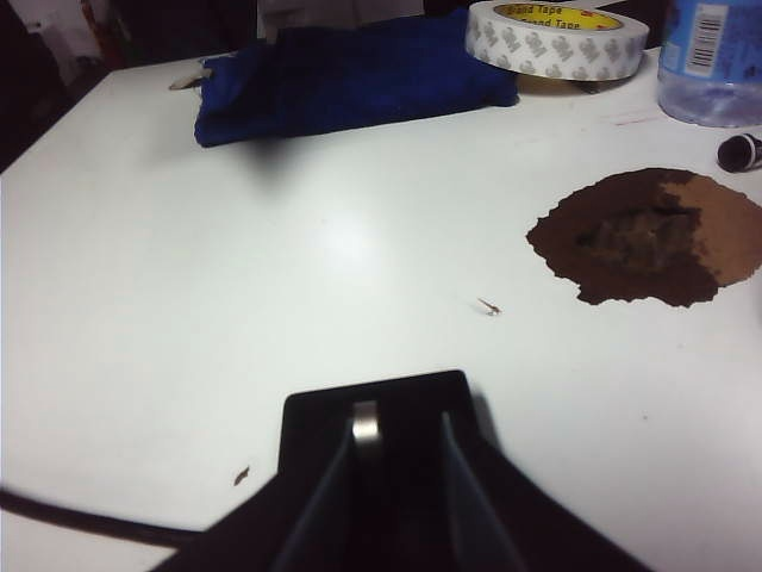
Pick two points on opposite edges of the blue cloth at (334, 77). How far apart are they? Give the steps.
Real span ~ 19.3 cm
Opposite edges: (202, 93), (479, 60)
Span in the image = sqrt((479 - 202)**2 + (93 - 60)**2) = 279 px
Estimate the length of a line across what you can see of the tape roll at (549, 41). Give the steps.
Real span ~ 10.7 cm
Opposite edges: (466, 28), (641, 52)
Span in the image = sqrt((641 - 466)**2 + (52 - 28)**2) = 177 px
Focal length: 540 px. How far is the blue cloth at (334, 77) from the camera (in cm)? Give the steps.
Depth = focal length * real span / span in the image = 540 * 19.3 / 279 = 37.4 cm
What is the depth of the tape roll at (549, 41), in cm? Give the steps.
Depth = focal length * real span / span in the image = 540 * 10.7 / 177 = 32.6 cm
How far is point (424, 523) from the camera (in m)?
0.114
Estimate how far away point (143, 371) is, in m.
0.187
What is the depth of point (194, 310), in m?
0.209
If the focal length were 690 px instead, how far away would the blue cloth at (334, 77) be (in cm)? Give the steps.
Depth = focal length * real span / span in the image = 690 * 19.3 / 279 = 47.7 cm
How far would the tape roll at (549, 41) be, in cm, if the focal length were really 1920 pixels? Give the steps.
Depth = focal length * real span / span in the image = 1920 * 10.7 / 177 = 116.1 cm
